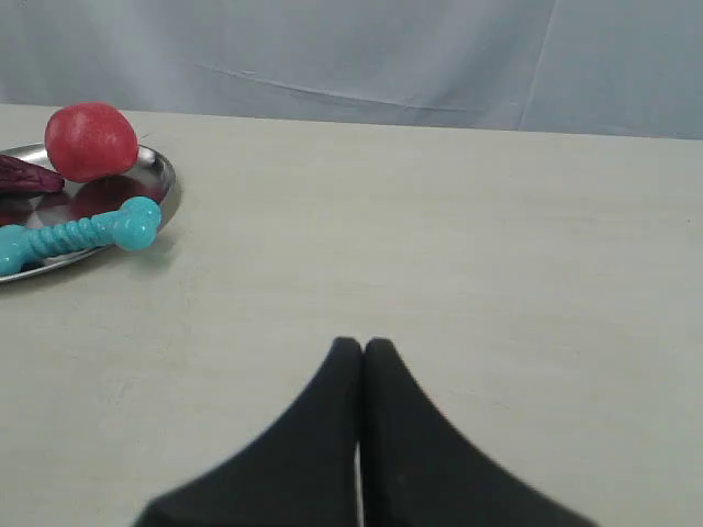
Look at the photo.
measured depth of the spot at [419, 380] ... 0.340m.
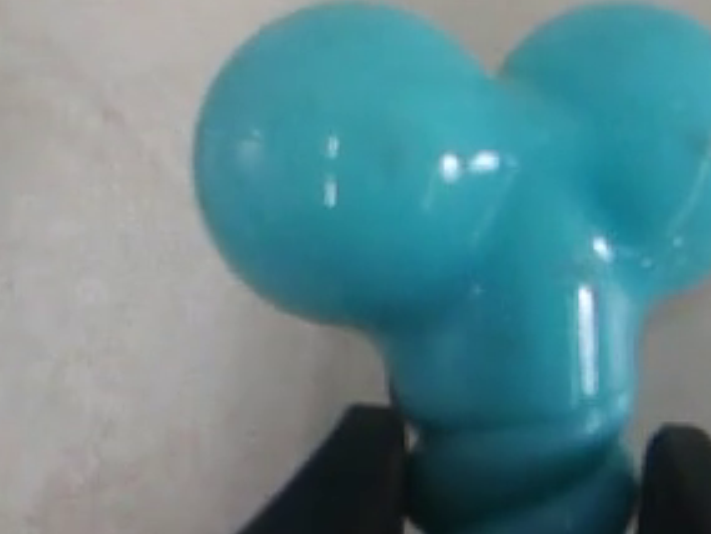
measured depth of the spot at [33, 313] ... 0.151m.
